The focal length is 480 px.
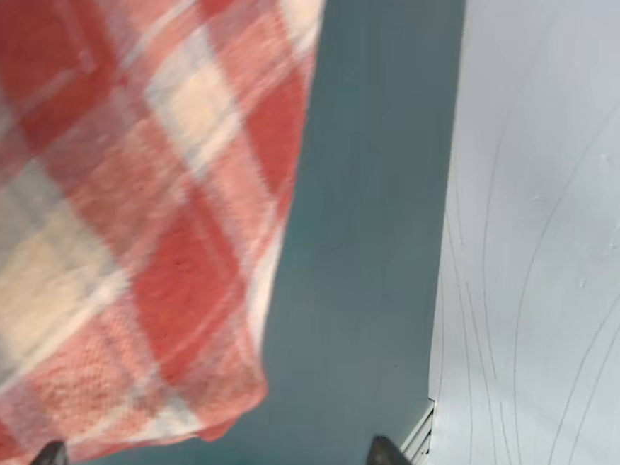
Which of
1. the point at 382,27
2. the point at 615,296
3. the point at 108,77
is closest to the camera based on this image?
the point at 108,77

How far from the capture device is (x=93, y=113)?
5.02 inches

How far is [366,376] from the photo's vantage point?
0.468 metres

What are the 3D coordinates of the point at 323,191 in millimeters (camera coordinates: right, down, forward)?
(6, -27, 336)

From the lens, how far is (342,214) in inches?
14.47

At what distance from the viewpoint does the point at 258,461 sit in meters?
0.313

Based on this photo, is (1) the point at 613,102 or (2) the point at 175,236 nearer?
(2) the point at 175,236

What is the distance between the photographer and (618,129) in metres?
0.587

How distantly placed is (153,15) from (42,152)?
5.3cm

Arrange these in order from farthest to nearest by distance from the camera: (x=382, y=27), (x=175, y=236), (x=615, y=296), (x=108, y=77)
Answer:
(x=615, y=296)
(x=382, y=27)
(x=175, y=236)
(x=108, y=77)

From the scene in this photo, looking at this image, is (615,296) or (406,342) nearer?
(406,342)

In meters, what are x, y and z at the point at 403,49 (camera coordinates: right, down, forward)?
(0.077, -0.150, 0.428)

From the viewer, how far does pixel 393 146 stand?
441mm

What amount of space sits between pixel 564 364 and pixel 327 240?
1.408 feet

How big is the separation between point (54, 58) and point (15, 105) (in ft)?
0.053

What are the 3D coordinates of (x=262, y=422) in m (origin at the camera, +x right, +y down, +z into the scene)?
(-0.033, 0.113, 0.310)

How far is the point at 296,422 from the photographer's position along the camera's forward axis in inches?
13.89

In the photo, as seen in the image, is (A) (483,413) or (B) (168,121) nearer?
(B) (168,121)

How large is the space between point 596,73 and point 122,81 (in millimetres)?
592

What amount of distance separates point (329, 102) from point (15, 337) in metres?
0.251

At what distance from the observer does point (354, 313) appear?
0.421m

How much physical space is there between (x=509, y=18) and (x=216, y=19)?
0.545 meters

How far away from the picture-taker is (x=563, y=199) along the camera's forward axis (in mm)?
616
